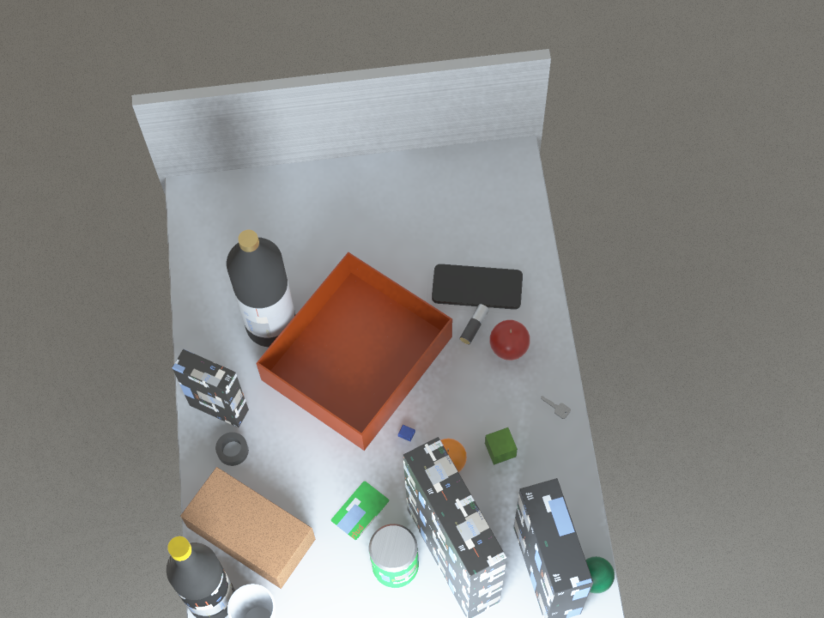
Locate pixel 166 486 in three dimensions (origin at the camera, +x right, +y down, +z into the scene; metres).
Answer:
(-0.533, 0.385, 3.042)

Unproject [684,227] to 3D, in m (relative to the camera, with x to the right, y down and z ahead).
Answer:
(0.639, -0.192, 3.283)

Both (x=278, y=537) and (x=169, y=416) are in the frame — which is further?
(x=169, y=416)

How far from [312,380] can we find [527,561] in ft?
1.546

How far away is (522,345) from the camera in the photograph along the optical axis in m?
2.306

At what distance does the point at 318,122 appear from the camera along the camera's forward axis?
7.915ft

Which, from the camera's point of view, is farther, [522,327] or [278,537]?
[522,327]

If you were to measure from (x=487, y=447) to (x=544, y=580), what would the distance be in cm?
30.0

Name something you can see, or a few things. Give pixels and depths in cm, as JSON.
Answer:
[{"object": "card", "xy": [360, 510], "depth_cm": 224.6}, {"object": "battery", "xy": [474, 324], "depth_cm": 235.8}]

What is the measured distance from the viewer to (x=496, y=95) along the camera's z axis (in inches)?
94.61

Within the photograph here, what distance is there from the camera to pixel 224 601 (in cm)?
211.7

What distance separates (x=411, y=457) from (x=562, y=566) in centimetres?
26.6

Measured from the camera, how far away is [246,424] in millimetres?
2313

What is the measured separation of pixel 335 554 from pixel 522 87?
84.6 cm

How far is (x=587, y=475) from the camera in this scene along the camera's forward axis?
7.425 ft

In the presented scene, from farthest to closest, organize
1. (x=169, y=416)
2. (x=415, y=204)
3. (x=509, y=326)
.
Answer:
(x=169, y=416), (x=415, y=204), (x=509, y=326)

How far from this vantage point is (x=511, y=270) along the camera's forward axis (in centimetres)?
241.2

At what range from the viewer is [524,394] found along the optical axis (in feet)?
7.626
